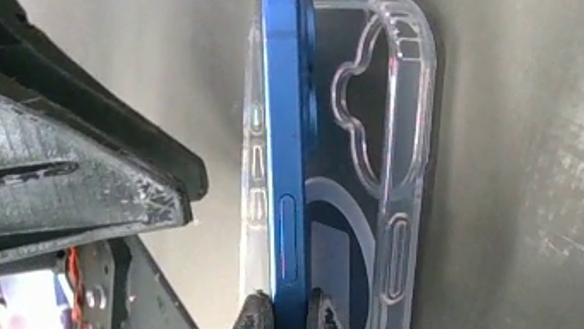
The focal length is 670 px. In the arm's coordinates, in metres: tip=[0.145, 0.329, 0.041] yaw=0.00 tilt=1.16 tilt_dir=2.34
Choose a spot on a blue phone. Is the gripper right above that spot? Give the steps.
Blue phone: pixel (286, 11)
Spot straight below the gripper: (371, 297)
Error right in the picture ≈ 0.006 m (as if seen from straight overhead; perspective puts the point's pixel left of the landing spot)
Error up in the picture ≈ 0.062 m
Picture right, in the arm's axes = (cos(yaw), sin(yaw)) = (cos(0.00), sin(0.00)) = (1.000, 0.000)
Picture up, in the arm's axes = (-sin(yaw), cos(yaw)) = (0.000, 1.000)
Move = error right × picture right + error up × picture up = 0.006 × (1.000, 0.000) + 0.062 × (0.000, 1.000) = (0.006, 0.062) m
Goal = tip + move = (0.145, 0.329) + (0.006, 0.062) = (0.151, 0.391) m
Length of the move = √(0.006² + 0.062²) = 0.062 m
Lined up (within 0.02 m)? 0.062 ≥ 0.02, so no
